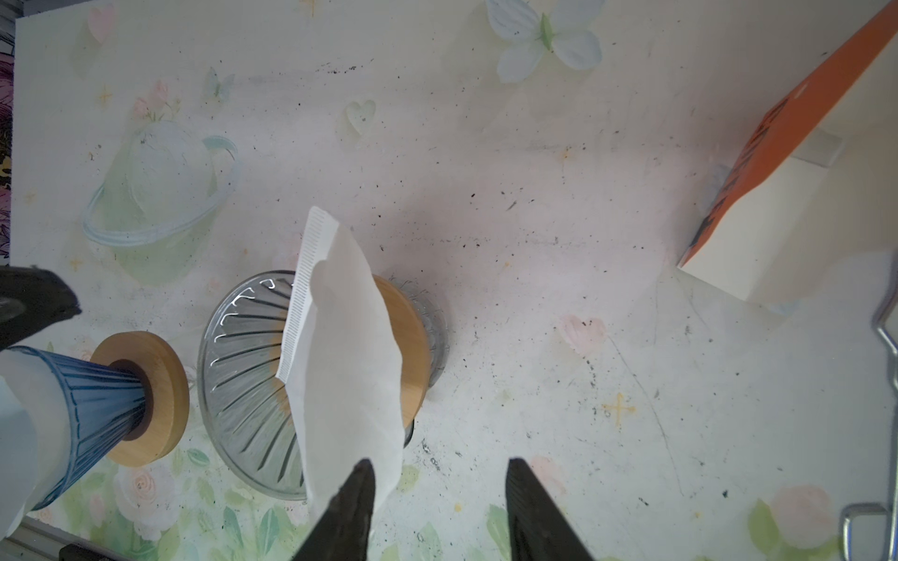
I need to line up with the blue dripper @ <97, 403>. How far sideways in centimeters? -> left: 21.8 cm
tcp to the blue dripper @ <97, 403> along the approach axis, how far
Give it in centimeters. -> around 9.2 cm
